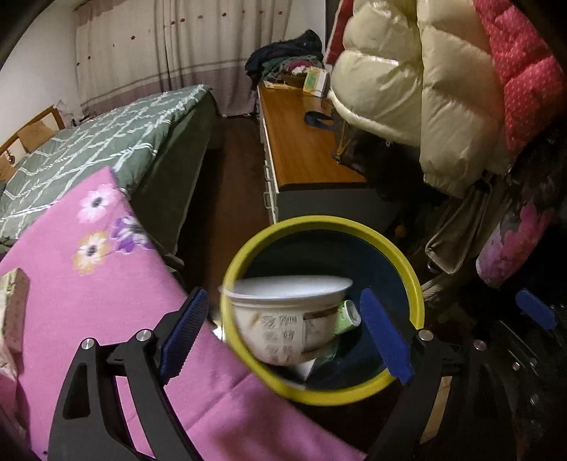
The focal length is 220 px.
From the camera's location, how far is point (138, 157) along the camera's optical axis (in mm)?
657

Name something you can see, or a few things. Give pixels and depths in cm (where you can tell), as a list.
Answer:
- pale green bottle (349, 316)
- bin (408, 271): 24.0 cm
- bedspread (99, 142)
- cloth (89, 277)
- bowl (284, 319)

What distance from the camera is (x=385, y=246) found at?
26.9cm

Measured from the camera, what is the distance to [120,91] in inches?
70.82

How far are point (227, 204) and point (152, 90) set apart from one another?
212.9 cm

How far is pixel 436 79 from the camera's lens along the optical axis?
150 millimetres

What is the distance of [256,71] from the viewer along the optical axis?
5.383ft

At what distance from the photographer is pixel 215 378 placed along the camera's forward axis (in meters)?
0.126

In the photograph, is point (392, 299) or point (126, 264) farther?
point (392, 299)

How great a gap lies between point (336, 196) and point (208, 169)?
4.613ft

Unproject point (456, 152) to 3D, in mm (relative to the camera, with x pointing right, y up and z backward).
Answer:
(204, 95, -179)

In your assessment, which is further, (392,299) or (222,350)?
(392,299)

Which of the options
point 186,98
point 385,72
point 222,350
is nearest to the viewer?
point 222,350

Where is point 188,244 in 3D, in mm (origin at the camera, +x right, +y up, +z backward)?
(-537, -58, -1184)

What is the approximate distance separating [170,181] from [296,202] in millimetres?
591

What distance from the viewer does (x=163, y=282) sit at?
176mm

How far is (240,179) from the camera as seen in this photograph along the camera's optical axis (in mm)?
1604

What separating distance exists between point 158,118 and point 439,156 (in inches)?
50.51
